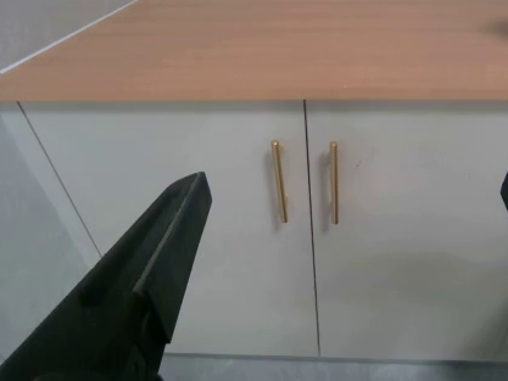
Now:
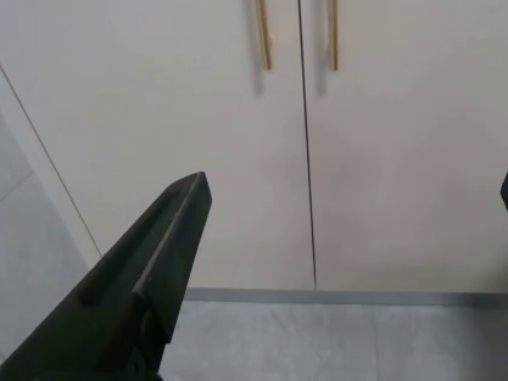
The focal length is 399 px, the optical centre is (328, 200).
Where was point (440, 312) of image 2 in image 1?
[425, 372]
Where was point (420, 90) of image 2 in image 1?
[403, 230]
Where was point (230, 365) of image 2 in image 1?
out of view
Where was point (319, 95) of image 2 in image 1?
[324, 232]
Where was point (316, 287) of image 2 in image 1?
[319, 354]
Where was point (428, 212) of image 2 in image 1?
[411, 305]
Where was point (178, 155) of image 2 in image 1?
[210, 266]
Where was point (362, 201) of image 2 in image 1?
[358, 298]
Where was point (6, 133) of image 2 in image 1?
[75, 252]
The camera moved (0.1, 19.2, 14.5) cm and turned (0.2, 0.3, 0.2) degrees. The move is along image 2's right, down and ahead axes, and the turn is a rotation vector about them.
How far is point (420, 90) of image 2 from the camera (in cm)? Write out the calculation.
Same point in image 1: (403, 230)
Lens distortion: small
Without the rotation = (403, 230) rotated by (-0.2, -0.3, -0.2) degrees = (401, 231)
Disparity in y = 231 - 90 = 141 px
Pixels from centre = 231 - 200 = 31 px
Depth = (focal length * move down - pixels from centre * move ahead) / disparity = (399 * 19.2 - 31 * 14.5) / 141 = (7660.8 - 449.5) / 141 = 7211.3 / 141 = 51.1 cm
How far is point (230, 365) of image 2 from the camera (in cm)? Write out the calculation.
Same point in image 1: out of view, so can't triangulate
Depth: about 77.0 cm
